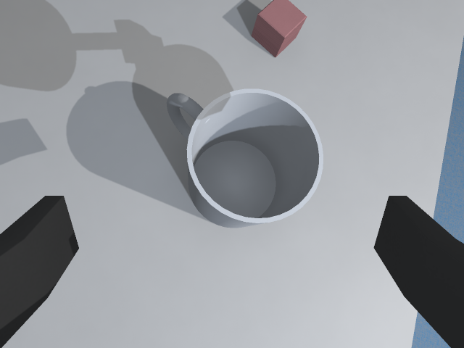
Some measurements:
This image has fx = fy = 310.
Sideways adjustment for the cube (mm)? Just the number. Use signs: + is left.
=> -50
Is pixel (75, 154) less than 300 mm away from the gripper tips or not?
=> Yes
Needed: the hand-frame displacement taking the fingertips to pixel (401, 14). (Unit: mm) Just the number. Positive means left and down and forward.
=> (-212, -62, +333)
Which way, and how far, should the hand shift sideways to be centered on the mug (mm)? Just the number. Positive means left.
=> -21
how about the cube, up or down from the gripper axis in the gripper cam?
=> up
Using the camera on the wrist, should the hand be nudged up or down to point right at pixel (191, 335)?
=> down
